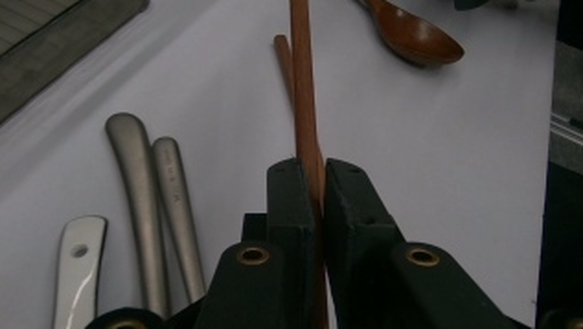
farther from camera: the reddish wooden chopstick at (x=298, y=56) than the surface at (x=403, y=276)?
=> Yep.
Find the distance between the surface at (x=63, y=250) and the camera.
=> 5.9 inches.
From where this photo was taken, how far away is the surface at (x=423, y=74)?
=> 10.3 inches.
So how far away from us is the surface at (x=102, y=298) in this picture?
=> 6.0 inches.
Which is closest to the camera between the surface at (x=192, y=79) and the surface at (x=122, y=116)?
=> The surface at (x=122, y=116).
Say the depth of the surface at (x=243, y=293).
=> 2.4 inches.
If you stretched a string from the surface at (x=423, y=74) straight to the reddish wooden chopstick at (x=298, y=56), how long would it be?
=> 6.4 inches.
